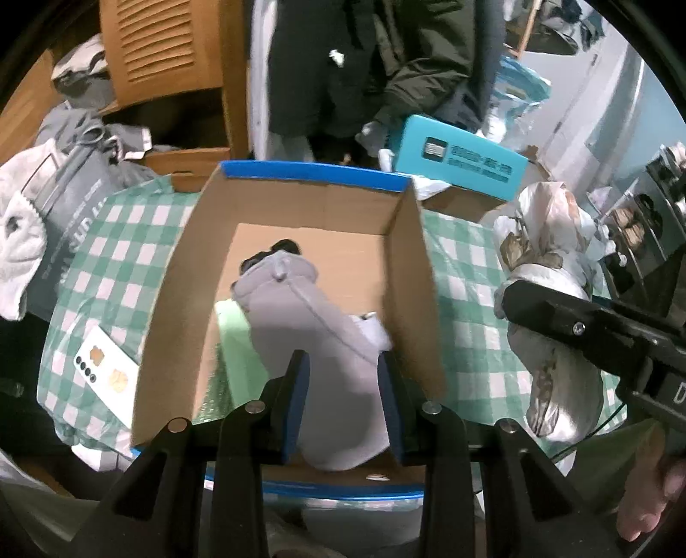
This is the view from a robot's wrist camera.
1. checking depth order, the spot at 362,453 or the open cardboard box at 407,275 nearer the camera?
spot at 362,453
2. i need the depth for the grey plush garment at 308,317
(in centimeters)
24.0
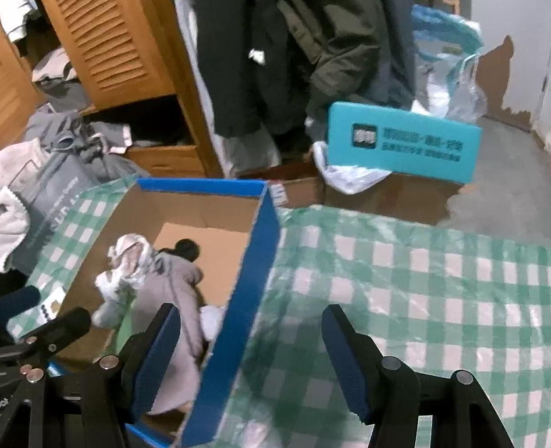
3. checking depth order, the tablecloth at 416,291 or the grey cloth at 189,323 nearer the camera?
grey cloth
4. i need the depth for the white crumpled cloth at 127,256
(in centimeters)
32.1
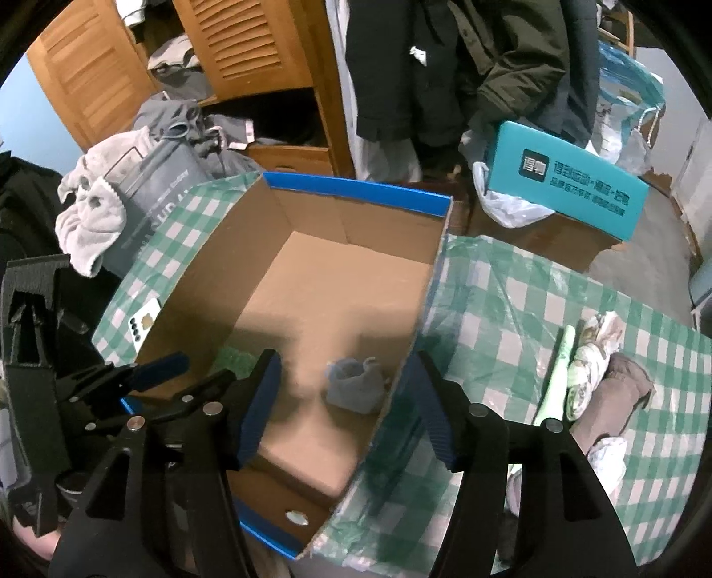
5. checking depth order, the grey sock at 353,390 or the spot at 131,282 nearer the camera?
grey sock at 353,390
6. i need the depth for the green sock at 233,358
(in centimeters)
30.9
